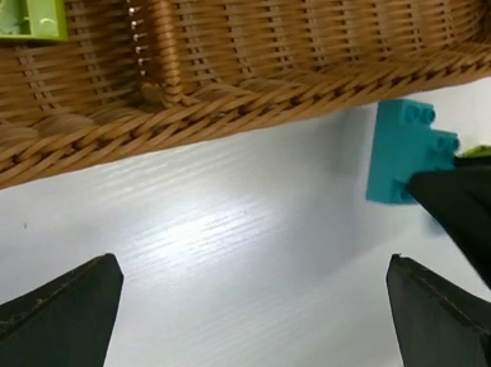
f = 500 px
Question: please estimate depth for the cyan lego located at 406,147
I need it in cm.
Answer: 29.3

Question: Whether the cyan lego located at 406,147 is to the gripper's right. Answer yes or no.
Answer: yes

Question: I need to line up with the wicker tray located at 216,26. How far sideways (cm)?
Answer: left by 2.3

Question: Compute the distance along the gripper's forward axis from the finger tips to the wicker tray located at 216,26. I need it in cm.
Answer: 16.2

